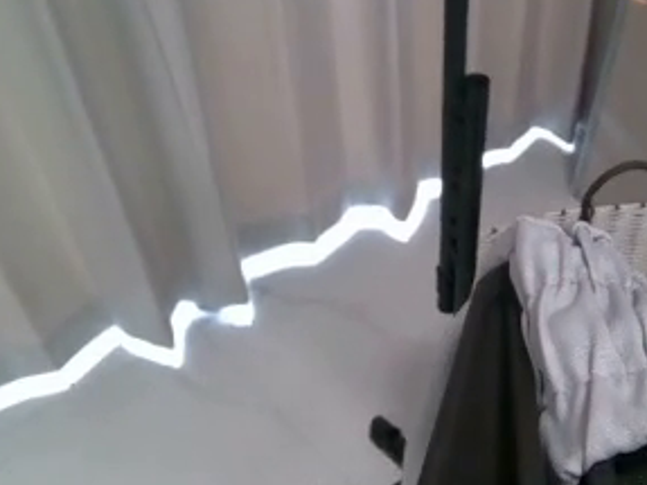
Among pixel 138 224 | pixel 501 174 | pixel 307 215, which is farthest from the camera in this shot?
pixel 501 174

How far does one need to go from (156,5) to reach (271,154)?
0.39 meters

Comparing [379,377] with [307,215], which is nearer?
[379,377]

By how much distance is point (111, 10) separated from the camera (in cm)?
118.0

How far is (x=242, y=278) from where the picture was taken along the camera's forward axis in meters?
1.51

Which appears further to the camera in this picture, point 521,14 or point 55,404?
point 521,14

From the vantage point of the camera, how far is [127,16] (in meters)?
1.19

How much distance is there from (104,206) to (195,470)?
459 mm

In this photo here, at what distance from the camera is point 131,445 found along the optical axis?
4.332ft

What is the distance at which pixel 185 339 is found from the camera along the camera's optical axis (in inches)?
59.29

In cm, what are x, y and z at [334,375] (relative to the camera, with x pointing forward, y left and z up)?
(139.3, -2.5, -25.2)

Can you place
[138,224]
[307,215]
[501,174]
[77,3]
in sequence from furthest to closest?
[501,174], [307,215], [138,224], [77,3]

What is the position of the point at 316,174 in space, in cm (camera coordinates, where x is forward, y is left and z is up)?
(159.5, 0.6, 14.0)

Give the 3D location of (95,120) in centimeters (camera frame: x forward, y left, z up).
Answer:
(123.6, 33.8, 18.3)

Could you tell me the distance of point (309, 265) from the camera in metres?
1.64

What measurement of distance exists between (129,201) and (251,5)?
0.39 metres

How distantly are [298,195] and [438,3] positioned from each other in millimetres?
491

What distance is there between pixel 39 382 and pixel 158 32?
0.66 m

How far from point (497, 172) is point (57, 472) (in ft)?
3.93

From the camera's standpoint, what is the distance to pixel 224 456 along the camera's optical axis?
1.28 meters

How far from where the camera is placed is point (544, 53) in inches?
70.98

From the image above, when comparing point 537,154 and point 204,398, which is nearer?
point 204,398

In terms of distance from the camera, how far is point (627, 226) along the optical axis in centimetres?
98.5
